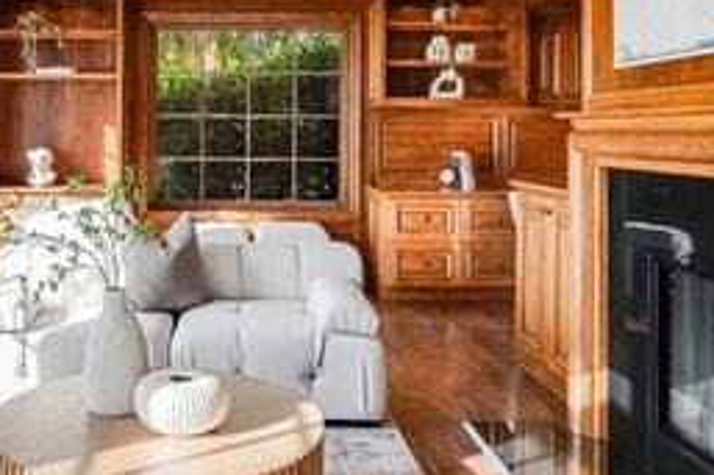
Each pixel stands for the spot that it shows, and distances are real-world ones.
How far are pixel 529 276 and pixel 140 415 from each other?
111 inches

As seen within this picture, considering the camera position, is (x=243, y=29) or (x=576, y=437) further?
(x=243, y=29)

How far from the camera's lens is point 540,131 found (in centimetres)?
692

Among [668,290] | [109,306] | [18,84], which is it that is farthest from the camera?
[18,84]

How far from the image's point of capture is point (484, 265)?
21.1 ft

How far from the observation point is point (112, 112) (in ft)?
21.0

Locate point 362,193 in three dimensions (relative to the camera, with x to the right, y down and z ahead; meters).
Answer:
(0.01, -0.39, 6.95)

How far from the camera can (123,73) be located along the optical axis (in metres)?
6.27

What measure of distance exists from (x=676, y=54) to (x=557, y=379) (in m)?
2.07

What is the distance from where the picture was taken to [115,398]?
2.50 meters

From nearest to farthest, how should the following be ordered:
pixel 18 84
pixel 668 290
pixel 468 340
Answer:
pixel 668 290, pixel 468 340, pixel 18 84

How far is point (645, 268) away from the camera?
10.5 feet

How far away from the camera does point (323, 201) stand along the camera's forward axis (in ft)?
23.2

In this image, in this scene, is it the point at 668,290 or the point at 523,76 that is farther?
the point at 523,76

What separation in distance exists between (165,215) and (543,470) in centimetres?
407

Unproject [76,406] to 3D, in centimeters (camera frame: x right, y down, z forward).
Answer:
(-87, 52, 255)

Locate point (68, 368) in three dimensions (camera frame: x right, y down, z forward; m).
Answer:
(-1.22, 0.54, 3.43)

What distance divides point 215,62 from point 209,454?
195 inches

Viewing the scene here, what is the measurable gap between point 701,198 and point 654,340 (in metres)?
0.62

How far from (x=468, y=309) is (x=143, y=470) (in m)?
4.23

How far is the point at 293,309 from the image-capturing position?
12.9 feet

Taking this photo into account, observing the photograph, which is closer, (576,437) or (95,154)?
(576,437)

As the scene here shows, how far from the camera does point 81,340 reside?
3.47m
